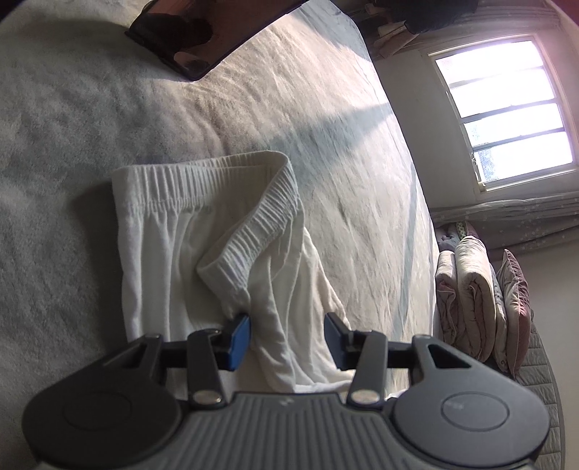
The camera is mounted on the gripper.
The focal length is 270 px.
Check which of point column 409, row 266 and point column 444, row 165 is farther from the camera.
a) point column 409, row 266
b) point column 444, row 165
b

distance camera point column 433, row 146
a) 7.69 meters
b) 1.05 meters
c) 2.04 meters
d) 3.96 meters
c

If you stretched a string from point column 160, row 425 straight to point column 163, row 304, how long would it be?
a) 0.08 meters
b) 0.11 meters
a

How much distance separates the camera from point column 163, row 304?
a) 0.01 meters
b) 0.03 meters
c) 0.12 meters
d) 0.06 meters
c

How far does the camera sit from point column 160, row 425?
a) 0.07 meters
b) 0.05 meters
b

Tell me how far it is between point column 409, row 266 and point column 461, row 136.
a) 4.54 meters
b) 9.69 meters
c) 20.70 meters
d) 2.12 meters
d

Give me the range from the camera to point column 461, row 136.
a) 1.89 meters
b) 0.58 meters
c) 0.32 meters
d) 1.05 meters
a

